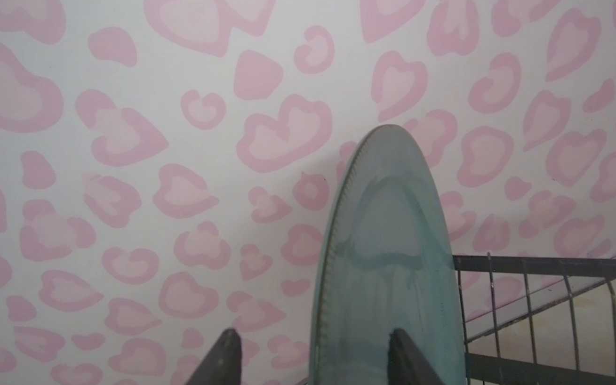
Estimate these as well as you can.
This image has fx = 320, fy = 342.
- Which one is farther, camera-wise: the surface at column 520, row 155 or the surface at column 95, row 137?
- the surface at column 520, row 155
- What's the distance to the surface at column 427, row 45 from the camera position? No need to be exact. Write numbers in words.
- two hundred ninety-four millimetres
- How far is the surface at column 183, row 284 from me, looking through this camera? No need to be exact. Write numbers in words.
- three hundred ninety-three millimetres
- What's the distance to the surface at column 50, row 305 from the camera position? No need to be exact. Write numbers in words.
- three hundred eighty-one millimetres
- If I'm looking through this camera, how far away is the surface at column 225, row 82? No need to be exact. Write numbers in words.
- two hundred eighty-nine millimetres
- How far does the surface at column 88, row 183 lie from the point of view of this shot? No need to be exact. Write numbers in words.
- three hundred eighteen millimetres
